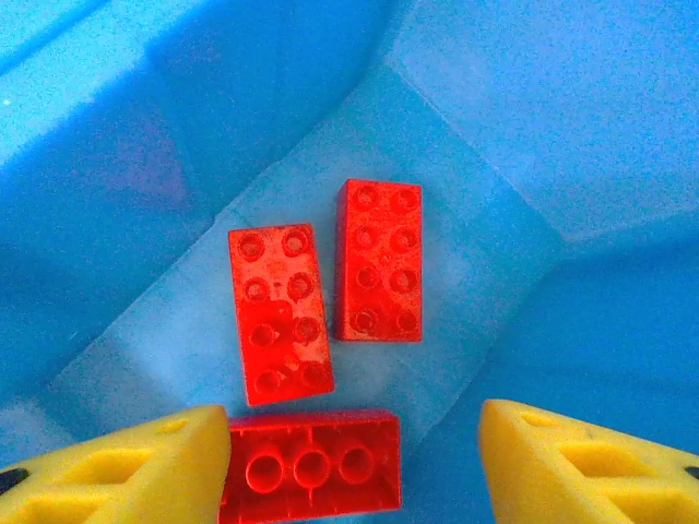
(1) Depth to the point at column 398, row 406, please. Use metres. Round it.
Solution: 0.18
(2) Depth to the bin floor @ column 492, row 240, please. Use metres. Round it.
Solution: 0.20
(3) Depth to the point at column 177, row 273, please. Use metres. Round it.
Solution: 0.17
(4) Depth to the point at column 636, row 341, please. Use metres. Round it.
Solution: 0.14
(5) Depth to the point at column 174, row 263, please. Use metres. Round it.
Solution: 0.17
